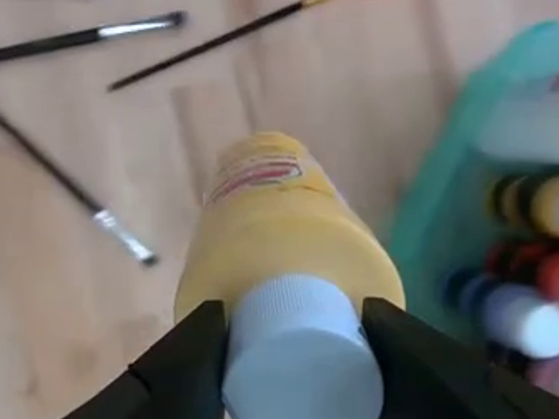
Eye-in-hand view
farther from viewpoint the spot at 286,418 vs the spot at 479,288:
spot at 479,288
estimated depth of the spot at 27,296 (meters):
0.332
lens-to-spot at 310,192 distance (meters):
0.128
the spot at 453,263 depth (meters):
0.360
